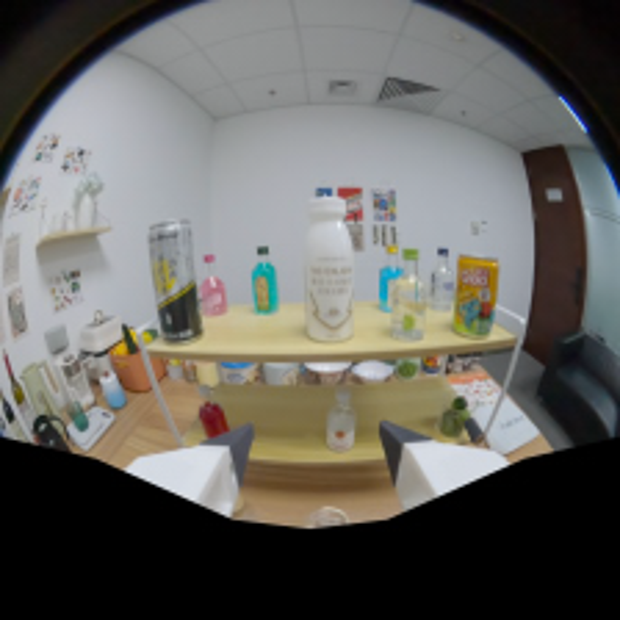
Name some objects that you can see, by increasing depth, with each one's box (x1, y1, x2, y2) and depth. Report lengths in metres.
1. yellow beverage can: [454, 255, 498, 338]; 0.213 m
2. black beverage can: [149, 219, 202, 343]; 0.225 m
3. white bottle: [304, 197, 354, 343]; 0.227 m
4. clear glass bottle: [390, 249, 426, 340]; 0.235 m
5. white bottle: [327, 388, 357, 451]; 0.283 m
6. green bottle: [440, 396, 471, 437]; 0.285 m
7. red bottle: [199, 388, 230, 437]; 0.294 m
8. clear glass bottle: [429, 249, 454, 313]; 0.332 m
9. blue bottle: [379, 246, 404, 313]; 0.336 m
10. teal bottle: [252, 246, 280, 316]; 0.347 m
11. pink bottle: [202, 255, 227, 316]; 0.358 m
12. orange basket: [111, 354, 166, 393]; 0.621 m
13. white bowl: [304, 363, 352, 385]; 0.665 m
14. white bowl: [352, 360, 393, 382]; 0.737 m

